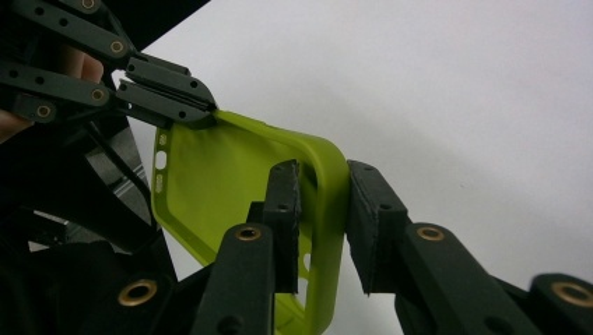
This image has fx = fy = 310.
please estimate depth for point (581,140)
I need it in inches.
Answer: 6.9 inches.
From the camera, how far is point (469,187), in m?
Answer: 0.185 metres.
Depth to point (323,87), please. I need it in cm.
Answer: 28.1 centimetres.
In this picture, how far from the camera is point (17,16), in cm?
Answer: 12.7 centimetres.
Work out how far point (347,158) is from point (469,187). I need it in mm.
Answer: 83 millimetres.
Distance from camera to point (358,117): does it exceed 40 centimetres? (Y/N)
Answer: N.
